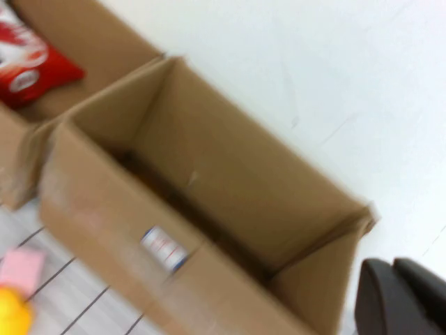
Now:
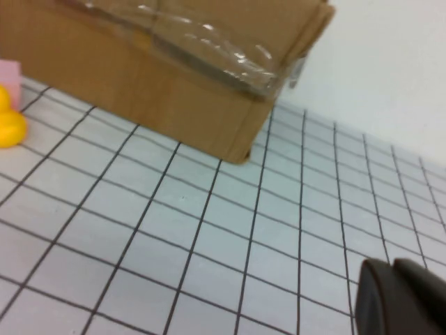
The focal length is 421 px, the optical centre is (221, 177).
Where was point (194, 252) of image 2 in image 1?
out of view
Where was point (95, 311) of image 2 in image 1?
out of view
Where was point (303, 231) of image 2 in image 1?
out of view
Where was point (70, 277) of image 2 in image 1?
out of view
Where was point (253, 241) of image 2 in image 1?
out of view
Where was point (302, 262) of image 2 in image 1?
out of view
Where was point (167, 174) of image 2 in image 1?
out of view
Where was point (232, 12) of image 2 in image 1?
[236, 314]
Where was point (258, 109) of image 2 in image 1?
out of view
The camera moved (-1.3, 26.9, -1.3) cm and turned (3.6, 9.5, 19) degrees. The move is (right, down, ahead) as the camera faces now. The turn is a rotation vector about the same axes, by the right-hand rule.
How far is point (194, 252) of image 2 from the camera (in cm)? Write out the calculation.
Match in image 1: out of view, so can't triangulate
Estimated depth ≈ 34.7 cm
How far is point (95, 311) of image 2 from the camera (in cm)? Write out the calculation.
Match in image 1: out of view, so can't triangulate
Estimated depth ≈ 27.9 cm
